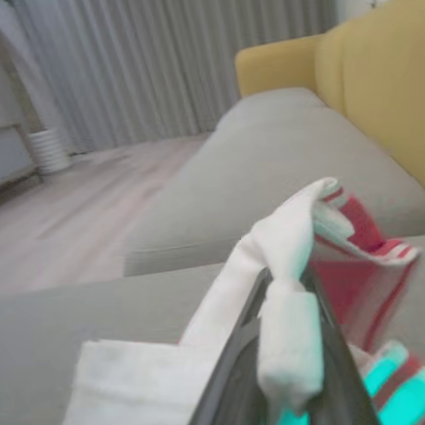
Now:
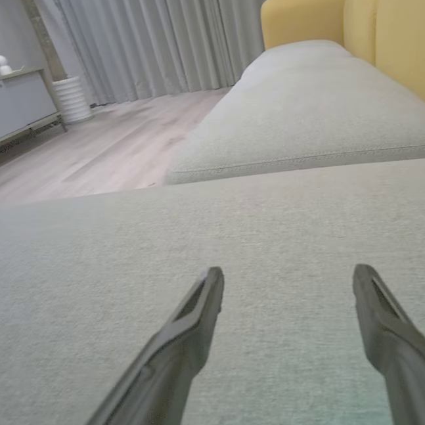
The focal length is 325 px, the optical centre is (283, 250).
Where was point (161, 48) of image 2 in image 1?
[139, 97]
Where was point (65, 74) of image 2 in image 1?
[42, 126]
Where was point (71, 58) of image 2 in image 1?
[49, 110]
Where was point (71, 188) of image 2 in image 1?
[43, 247]
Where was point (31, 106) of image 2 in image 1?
[6, 160]
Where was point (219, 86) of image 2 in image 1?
[198, 131]
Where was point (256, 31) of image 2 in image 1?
[232, 77]
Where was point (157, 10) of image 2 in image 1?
[135, 62]
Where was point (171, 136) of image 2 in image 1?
[149, 186]
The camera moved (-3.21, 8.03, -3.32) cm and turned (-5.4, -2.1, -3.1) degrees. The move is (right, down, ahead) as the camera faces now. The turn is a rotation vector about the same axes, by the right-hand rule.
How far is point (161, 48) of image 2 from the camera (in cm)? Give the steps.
Same point in image 1: (139, 97)
Lens distortion: small
Without the rotation = (139, 97) rotated by (5.4, 2.1, 3.1) degrees = (156, 53)
Parallax in x = 156 - 161 = -5 px, too small to triangulate
Depth ≈ 316.4 cm
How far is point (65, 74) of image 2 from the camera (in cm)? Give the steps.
Same point in image 1: (42, 126)
Lens distortion: too large to triangulate
Depth ≈ 279.5 cm
